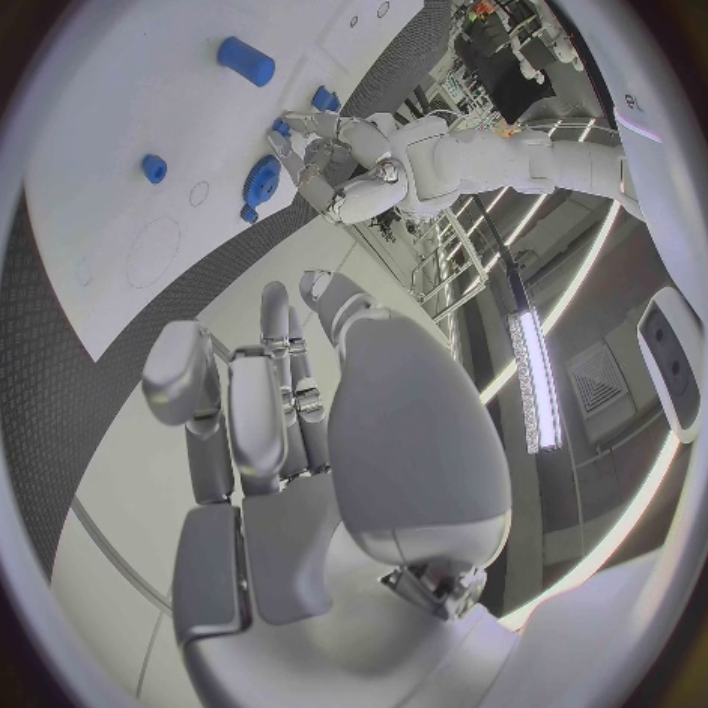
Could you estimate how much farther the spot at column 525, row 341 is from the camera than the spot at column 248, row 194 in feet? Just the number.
1.0
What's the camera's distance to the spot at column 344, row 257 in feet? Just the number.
3.9
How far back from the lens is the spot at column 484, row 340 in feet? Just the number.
7.4
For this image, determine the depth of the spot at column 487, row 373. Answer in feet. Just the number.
6.8
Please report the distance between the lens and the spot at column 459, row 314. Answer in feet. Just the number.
8.9
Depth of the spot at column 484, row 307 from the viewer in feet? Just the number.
7.9
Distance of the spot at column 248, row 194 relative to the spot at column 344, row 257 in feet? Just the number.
3.4
